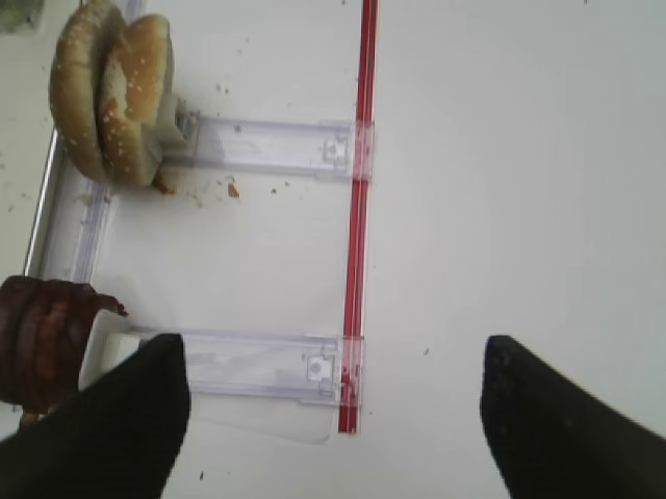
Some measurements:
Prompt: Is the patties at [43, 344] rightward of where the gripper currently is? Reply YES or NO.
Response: NO

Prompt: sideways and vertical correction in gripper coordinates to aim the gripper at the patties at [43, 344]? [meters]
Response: left by 0.133 meters, then down by 0.059 meters

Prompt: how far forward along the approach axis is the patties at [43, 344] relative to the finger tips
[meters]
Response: 0.101 meters

